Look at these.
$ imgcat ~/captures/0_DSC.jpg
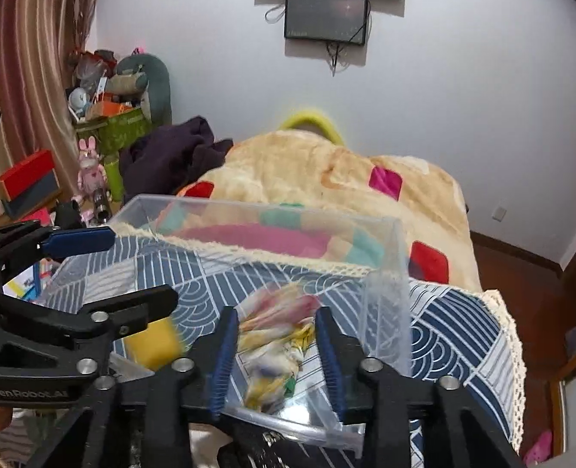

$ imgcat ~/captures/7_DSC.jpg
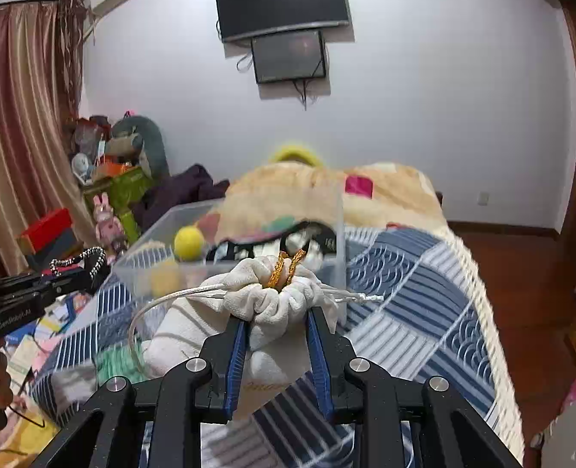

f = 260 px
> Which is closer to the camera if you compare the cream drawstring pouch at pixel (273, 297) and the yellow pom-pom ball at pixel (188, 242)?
the cream drawstring pouch
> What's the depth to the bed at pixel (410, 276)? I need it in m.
about 0.250m
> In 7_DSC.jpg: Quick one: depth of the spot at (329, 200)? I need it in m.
about 0.335m
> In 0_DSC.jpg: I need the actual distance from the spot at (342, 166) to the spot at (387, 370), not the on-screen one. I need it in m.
about 0.617m
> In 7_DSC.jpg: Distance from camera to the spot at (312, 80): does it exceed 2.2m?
no
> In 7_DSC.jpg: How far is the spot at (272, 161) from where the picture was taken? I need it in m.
about 1.602m
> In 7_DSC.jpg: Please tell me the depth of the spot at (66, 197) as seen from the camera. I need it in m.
about 1.333m
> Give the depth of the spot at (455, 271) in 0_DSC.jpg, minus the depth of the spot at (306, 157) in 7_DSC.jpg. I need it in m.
-1.116m
